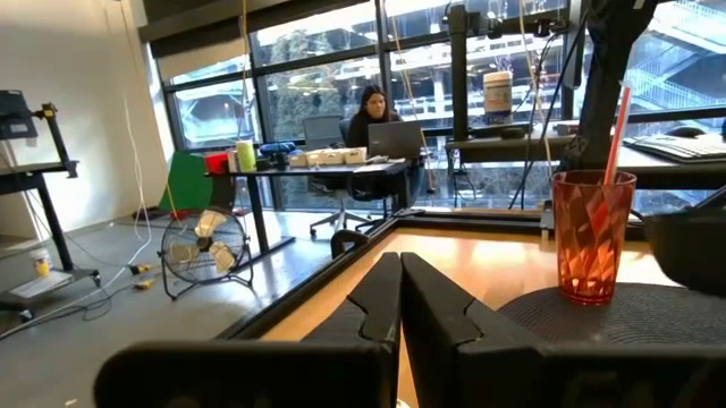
(1) Does the surface at (90, 326) fall at a range of less than 4 metres from the camera?
Solution: yes
(2) Does the surface at (40, 58) fall at a range of less than 2 metres from the camera?
Solution: no
(3) Does the surface at (146, 295) fall at a range of less than 5.9 metres from the camera?
Solution: yes
(4) Does the surface at (404, 206) fall at a range of less than 4.3 metres from the camera?
Solution: yes
